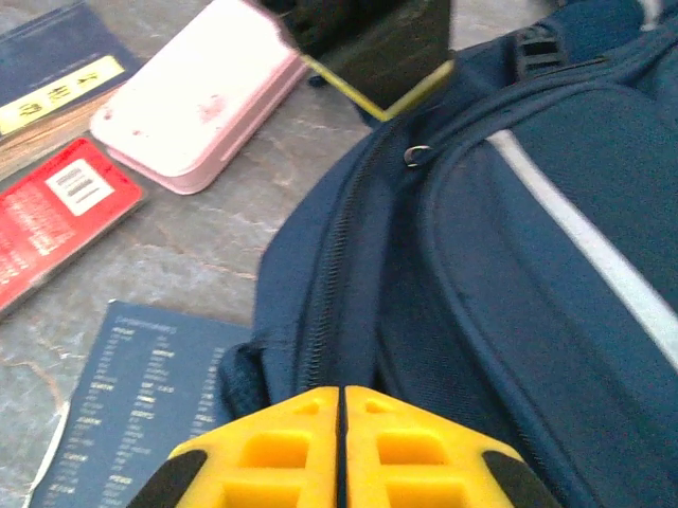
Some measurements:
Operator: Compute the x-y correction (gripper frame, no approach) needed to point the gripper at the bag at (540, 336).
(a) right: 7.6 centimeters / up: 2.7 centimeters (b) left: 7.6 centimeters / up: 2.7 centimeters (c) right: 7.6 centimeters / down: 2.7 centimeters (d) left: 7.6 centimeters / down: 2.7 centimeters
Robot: (c) right: 7.6 centimeters / down: 2.7 centimeters
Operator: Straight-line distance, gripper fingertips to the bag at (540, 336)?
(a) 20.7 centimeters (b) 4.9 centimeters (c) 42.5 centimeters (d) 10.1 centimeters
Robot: (d) 10.1 centimeters
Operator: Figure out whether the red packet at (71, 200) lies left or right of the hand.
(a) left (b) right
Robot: (a) left
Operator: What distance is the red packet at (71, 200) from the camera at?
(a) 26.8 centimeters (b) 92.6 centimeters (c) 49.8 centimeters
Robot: (a) 26.8 centimeters
